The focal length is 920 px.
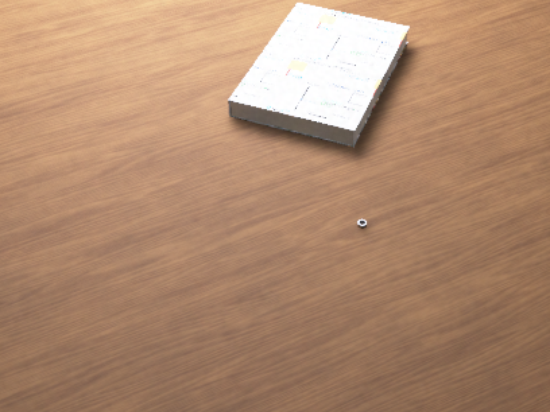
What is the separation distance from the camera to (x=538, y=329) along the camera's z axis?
3.048 ft

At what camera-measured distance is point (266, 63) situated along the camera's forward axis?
1224 mm

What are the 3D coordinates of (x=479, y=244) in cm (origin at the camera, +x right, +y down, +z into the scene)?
(22.9, 4.3, 101.7)

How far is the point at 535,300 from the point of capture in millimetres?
957

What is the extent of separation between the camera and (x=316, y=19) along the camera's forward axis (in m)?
1.30

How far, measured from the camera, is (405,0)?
138.5 cm

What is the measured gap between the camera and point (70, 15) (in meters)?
1.36

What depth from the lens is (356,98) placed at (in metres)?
1.17

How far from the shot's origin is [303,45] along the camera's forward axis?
125.5 centimetres

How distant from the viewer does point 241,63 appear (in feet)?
4.17
